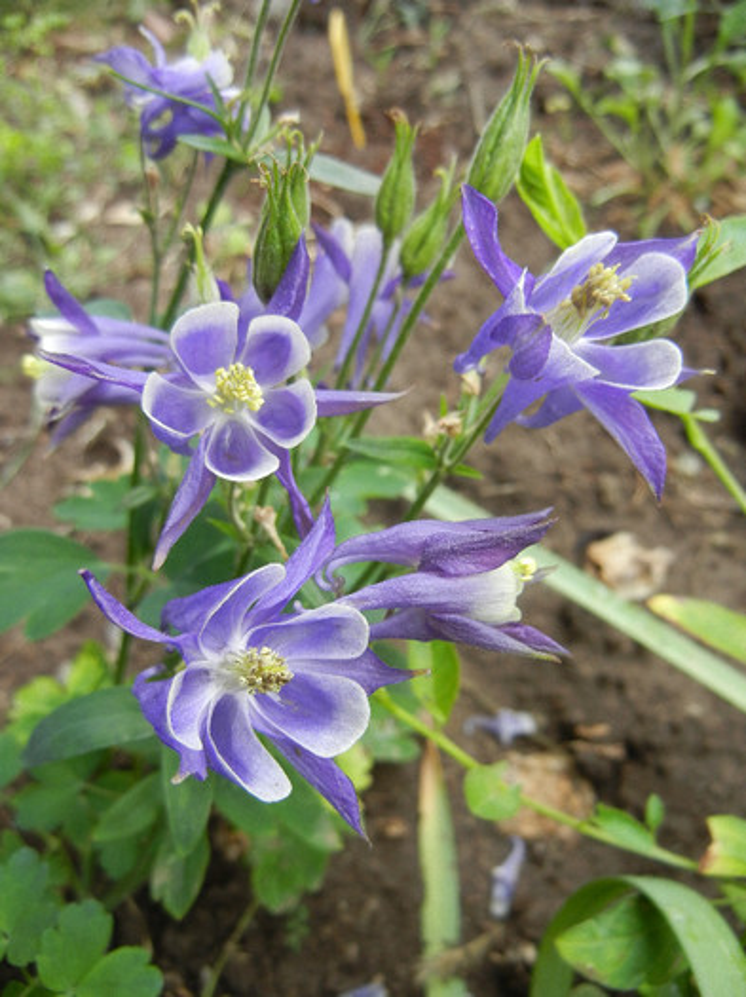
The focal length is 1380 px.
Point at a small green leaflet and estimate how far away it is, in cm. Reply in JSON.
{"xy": [88, 726], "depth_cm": 29.9}
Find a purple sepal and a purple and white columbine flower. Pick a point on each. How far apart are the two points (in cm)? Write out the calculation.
Purple sepal: pixel (445, 544), depth ~ 25.0 cm
Purple and white columbine flower: pixel (232, 399), depth ~ 27.1 cm
Offset across the image ~ 4.9 cm
Depth offset = 27.1 - 25.0 = 2.1 cm
Straight-line distance = sqrt(offset across the image**2 + depth offset**2) = sqrt(4.9**2 + 2.1**2) = 5.3 cm
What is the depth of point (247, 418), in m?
0.271
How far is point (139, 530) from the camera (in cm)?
35.4
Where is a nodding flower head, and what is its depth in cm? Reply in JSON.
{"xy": [262, 678], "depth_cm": 25.1}
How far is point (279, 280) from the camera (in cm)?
26.7
